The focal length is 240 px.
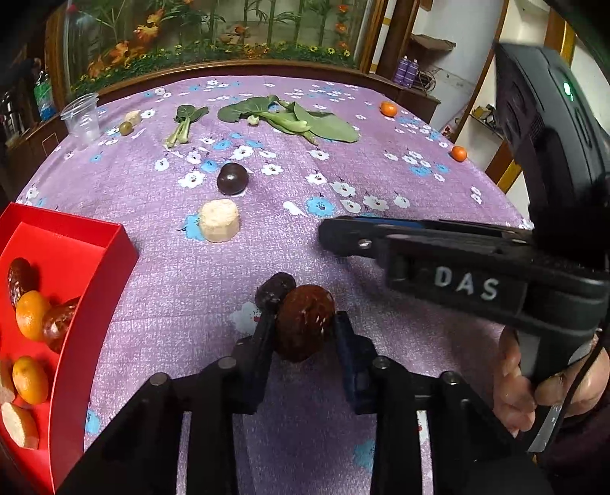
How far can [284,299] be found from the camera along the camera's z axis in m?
0.126

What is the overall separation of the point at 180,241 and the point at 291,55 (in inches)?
52.89

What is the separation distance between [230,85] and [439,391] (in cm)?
62.7

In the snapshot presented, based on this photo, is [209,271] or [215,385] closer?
[215,385]

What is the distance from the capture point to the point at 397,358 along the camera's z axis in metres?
0.129

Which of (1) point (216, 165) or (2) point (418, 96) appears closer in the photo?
(1) point (216, 165)

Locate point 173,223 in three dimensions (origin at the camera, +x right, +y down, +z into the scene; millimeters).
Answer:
(-105, -27, 166)

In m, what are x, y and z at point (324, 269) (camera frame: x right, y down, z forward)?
(0.014, 0.008, 0.162)

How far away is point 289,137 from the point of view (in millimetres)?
273

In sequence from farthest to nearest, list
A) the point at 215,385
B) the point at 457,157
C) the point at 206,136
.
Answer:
1. the point at 457,157
2. the point at 206,136
3. the point at 215,385

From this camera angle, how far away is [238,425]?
0.307 feet

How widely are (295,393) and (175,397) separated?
2.64 inches

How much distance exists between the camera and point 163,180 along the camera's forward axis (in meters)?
0.195

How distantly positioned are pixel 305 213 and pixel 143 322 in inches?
5.79

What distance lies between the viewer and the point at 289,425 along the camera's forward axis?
9.8 cm

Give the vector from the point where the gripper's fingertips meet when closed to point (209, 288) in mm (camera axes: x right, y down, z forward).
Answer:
(-60, -15, 9)

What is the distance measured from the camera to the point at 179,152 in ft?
0.733

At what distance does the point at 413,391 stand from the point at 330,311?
66 mm

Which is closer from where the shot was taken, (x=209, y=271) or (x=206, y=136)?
(x=209, y=271)

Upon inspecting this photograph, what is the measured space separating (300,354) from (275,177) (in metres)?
0.163

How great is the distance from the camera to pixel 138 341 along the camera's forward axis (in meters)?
0.108

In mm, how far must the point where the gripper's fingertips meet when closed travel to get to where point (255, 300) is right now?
30

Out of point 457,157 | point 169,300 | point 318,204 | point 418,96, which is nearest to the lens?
point 169,300

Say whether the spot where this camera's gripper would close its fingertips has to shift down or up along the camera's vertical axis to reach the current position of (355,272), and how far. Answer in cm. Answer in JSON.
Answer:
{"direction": "up", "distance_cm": 2.3}

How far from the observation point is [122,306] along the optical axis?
0.388 feet

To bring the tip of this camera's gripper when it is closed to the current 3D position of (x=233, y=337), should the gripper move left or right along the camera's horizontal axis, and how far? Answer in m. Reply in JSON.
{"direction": "left", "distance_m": 0.040}

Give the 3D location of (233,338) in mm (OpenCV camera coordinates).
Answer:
(-40, 46, 123)
